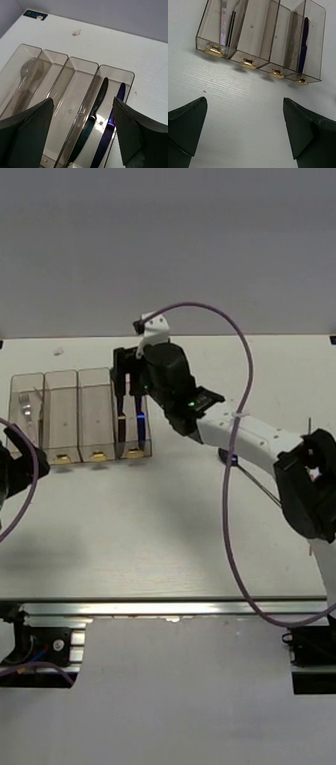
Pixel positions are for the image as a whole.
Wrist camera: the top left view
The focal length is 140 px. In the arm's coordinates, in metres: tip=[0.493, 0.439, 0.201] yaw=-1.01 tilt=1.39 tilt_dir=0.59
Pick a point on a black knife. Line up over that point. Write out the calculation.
Black knife: pixel (94, 109)
Where the gripper would land: (100, 130)
Gap right in the image ≈ -0.013 m
Gap up in the image ≈ 0.047 m
Image right, in the arm's axes = (cos(yaw), sin(yaw)) = (cos(-1.01), sin(-1.01)) = (0.532, -0.847)
Image up, in the arm's axes = (-sin(yaw), cos(yaw)) = (0.847, 0.532)
Move = gap right × image right + gap up × image up = -0.013 × (0.532, -0.847) + 0.047 × (0.847, 0.532) = (0.033, 0.036) m
Goal = tip + move = (0.493, 0.439) + (0.033, 0.036) = (0.526, 0.475) m
Length of the move = √(0.033² + 0.036²) = 0.049 m
Lined up before moving (within 0.02 m)? 0.049 ≥ 0.02, so no
